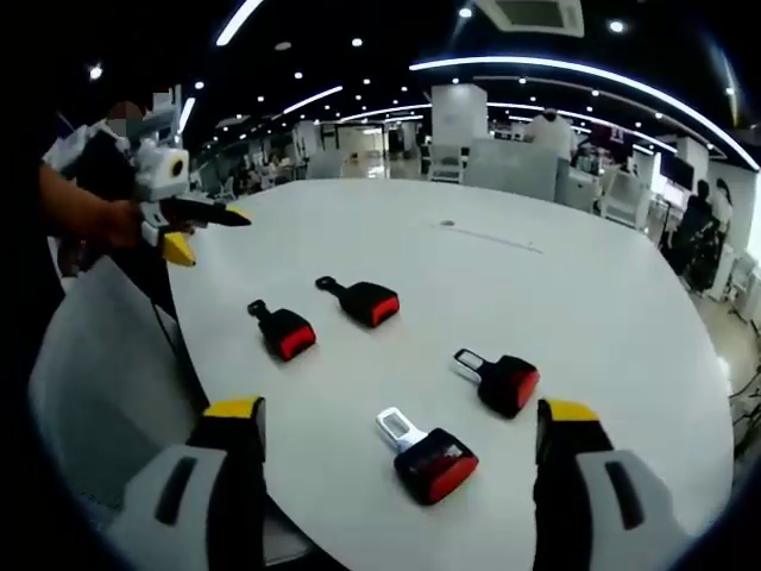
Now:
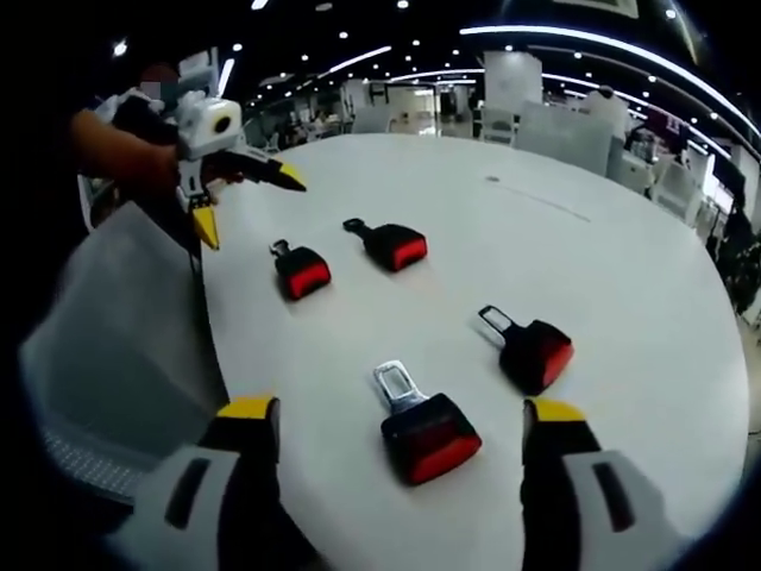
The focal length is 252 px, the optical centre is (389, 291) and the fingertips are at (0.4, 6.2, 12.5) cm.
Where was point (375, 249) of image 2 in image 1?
[351, 307]
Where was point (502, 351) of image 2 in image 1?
[479, 386]
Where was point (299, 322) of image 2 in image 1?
[294, 382]
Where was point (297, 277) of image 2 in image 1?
[286, 340]
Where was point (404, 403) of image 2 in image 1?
[408, 441]
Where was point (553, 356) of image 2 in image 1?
[523, 382]
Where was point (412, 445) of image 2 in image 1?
[423, 472]
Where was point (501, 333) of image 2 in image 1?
[475, 371]
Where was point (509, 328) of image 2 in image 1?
[482, 366]
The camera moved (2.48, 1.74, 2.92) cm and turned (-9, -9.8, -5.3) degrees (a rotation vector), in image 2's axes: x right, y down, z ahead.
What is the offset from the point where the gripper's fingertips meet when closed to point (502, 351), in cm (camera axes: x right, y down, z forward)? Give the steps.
Same point in image 1: (479, 386)
Lens distortion: small
With the camera's turn undone = (479, 386) rotated by (9, 9.8, 5.3) degrees = (517, 358)
Parallax in x = 517 - 502 = 15 px
Pixels from centre = 517 - 389 = 128 px
Depth = (focal length * move right - pixels from centre * move ahead) / parallax = (252 * 2.48 - 128 * 2.92) / 15 = (624.96 - 373.76) / 15 = 251.2 / 15 = 16.7 cm
Right of the camera: about 8.3 cm
Down from the camera: about 4.4 cm
From the fingertips = (right, down, depth) - fingertips = (8.3, 4.4, 16.7) - (0.4, 6.2, 12.5) = (7.9, -1.8, 4.2) cm
Would the fingertips close on that exact spot? no
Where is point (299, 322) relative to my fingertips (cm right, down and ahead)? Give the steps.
Same point in image 1: (294, 382)
Lens distortion: too large to triangulate
Depth: about 23.4 cm
Right of the camera: about -8.8 cm
Down from the camera: about 3.1 cm
From the fingertips = (right, down, depth) - fingertips = (-8.8, 3.1, 23.4) - (0.4, 6.2, 12.5) = (-9.2, -3.1, 10.9) cm
Would the fingertips close on that exact spot? no
